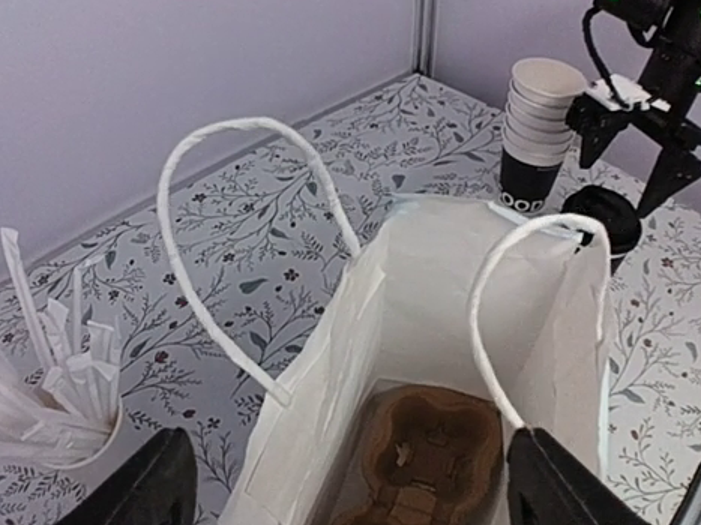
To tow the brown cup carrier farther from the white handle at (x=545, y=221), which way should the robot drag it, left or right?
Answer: left
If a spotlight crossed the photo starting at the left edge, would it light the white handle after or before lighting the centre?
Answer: after
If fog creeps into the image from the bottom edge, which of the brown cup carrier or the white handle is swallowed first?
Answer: the brown cup carrier
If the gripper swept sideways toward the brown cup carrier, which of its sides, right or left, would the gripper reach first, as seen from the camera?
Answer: left
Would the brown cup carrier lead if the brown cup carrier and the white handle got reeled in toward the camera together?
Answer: no
